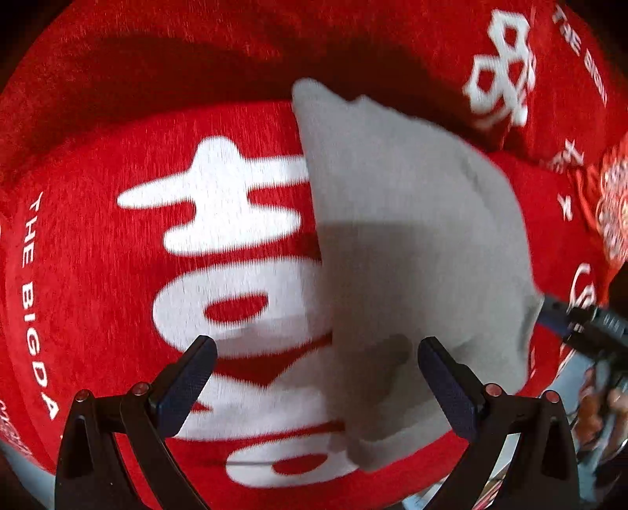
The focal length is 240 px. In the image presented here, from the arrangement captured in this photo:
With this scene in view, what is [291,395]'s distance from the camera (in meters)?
0.19

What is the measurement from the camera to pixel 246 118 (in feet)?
0.68

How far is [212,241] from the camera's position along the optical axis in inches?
7.62

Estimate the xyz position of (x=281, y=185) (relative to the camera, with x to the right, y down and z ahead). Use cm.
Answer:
(-3.1, -7.3, 21.1)

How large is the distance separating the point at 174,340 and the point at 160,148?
0.19 metres

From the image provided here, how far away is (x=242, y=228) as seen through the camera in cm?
20.1

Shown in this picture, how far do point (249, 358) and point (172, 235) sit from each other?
0.13 meters

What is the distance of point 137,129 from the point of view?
0.18 m

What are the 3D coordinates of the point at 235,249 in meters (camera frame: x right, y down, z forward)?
(-0.068, -0.013, 0.197)

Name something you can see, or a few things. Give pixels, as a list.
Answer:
- small grey garment (412, 250)

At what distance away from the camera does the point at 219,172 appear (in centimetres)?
20.0

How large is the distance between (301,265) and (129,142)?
23.1cm

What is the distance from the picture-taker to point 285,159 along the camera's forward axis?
215mm

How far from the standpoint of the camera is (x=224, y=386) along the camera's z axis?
17.8cm

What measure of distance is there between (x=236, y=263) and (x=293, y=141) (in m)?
0.13
